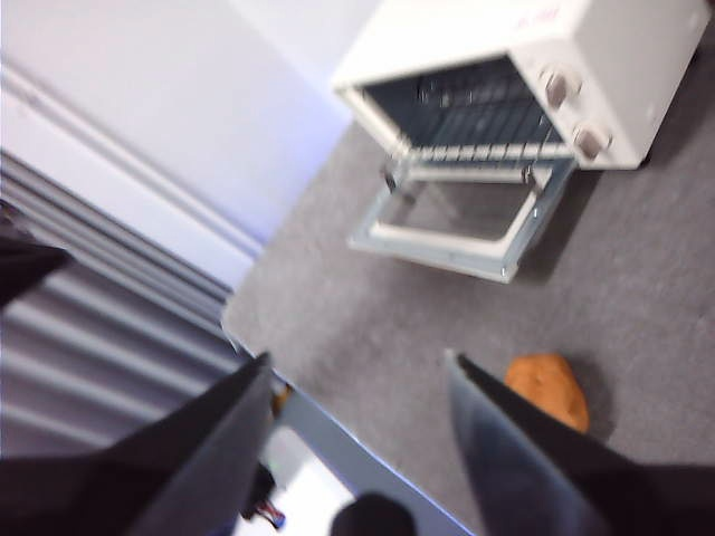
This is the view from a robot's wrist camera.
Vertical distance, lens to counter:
44 cm
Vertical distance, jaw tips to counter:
35 cm
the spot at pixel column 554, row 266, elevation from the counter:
0 cm
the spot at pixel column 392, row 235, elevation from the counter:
4 cm
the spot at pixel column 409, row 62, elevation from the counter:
20 cm
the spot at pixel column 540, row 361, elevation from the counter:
5 cm
